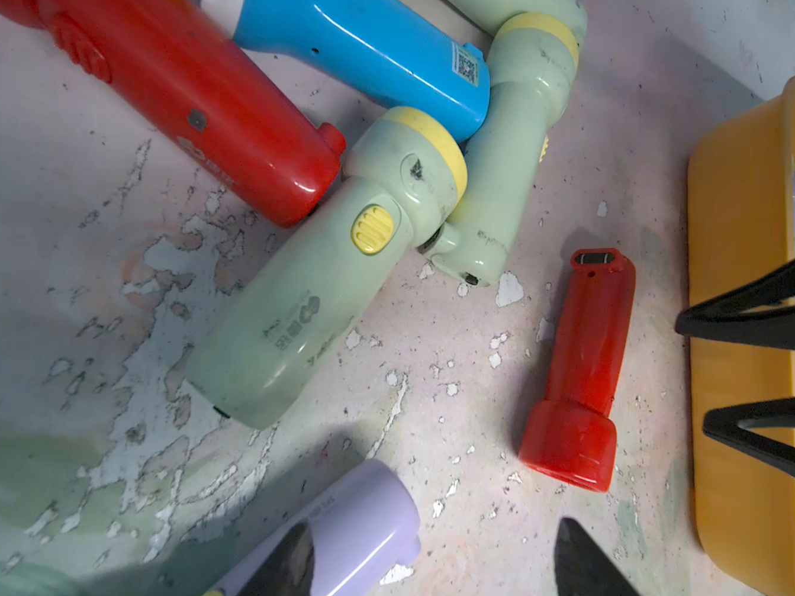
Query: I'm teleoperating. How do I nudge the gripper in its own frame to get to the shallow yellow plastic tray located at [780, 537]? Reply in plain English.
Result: Move 21.4 cm to the right, 14.4 cm down and 9.3 cm forward.
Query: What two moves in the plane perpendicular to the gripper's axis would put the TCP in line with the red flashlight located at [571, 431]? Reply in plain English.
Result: The in-plane displacement from the gripper axis to the red flashlight located at [571, 431] amounts to 6.6 cm to the right and 5.1 cm down.
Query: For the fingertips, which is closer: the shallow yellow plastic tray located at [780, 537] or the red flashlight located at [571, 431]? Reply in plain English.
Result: I'd say the red flashlight.
